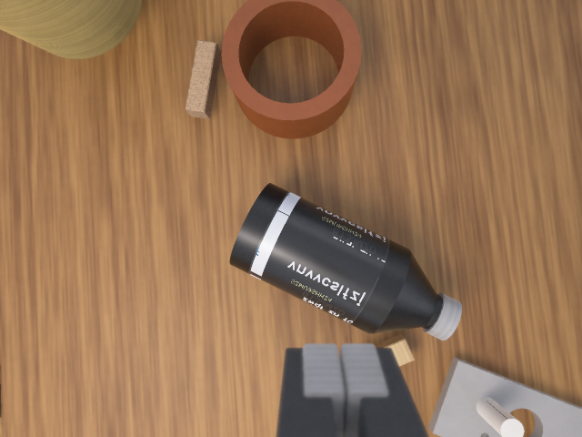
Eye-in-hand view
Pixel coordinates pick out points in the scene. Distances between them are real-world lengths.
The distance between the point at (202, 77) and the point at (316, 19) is 9.9 centimeters.
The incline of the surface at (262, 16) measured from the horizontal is 89 deg.
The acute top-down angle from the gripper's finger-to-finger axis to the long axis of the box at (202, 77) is 81 deg.
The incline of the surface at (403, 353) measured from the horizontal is 0 deg.
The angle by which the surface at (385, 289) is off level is 0 deg.
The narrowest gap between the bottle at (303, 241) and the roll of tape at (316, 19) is 4.4 centimeters.
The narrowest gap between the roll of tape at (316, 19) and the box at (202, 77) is 1.4 centimeters.
